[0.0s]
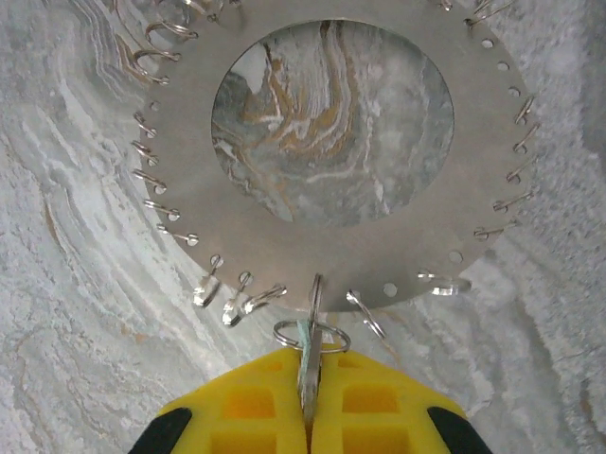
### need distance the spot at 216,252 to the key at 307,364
~7.3 centimeters

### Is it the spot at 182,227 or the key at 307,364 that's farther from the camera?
the spot at 182,227

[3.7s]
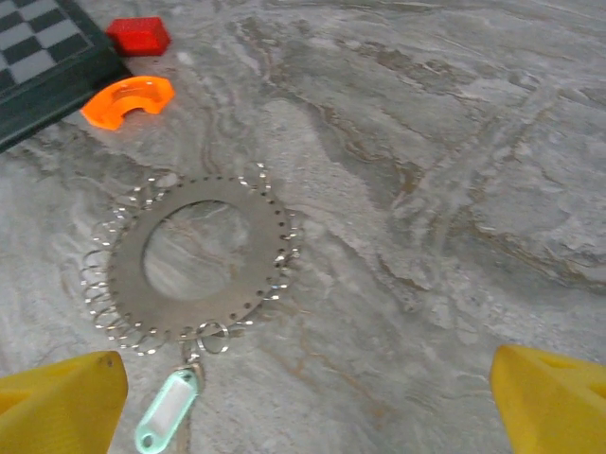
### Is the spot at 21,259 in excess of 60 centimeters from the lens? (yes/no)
no

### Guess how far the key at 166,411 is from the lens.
~22.0 centimeters

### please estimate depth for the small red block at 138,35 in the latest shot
~40.3 centimeters

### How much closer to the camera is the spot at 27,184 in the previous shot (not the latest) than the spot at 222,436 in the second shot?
4.4 centimeters

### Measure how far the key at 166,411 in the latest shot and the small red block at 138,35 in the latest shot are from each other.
~38.4 centimeters

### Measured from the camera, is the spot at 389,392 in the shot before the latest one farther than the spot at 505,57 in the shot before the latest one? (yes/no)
no

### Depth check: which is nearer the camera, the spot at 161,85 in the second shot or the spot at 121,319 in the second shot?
the spot at 121,319 in the second shot

